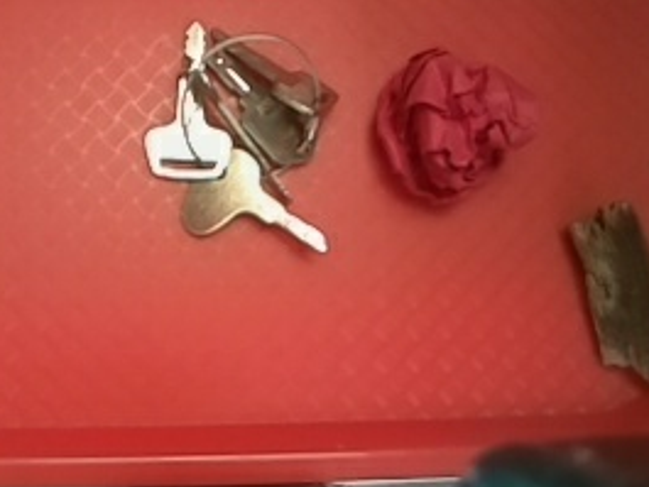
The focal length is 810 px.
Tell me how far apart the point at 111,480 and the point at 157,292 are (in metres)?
0.065

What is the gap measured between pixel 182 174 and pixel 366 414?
0.342 feet

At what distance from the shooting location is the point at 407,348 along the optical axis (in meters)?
0.290

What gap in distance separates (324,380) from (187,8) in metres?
0.139

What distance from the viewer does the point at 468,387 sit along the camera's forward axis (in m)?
0.294

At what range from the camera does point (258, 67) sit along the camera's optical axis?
28.5 centimetres

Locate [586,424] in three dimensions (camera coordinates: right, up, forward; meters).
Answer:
(0.092, -0.063, 0.299)

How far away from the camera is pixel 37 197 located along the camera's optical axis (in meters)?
0.266

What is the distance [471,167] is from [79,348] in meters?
0.145

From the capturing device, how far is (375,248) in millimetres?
291

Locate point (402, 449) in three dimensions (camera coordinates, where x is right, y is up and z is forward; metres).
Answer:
(0.027, -0.068, 0.276)

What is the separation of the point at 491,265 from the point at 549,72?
0.244 feet

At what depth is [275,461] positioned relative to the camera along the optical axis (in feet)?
0.863

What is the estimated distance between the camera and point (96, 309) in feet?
0.875

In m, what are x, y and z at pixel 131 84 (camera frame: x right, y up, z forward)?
(-0.066, 0.056, 0.277)

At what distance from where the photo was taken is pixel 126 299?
269 mm

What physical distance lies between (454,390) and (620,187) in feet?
0.317

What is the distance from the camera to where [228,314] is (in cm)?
27.7
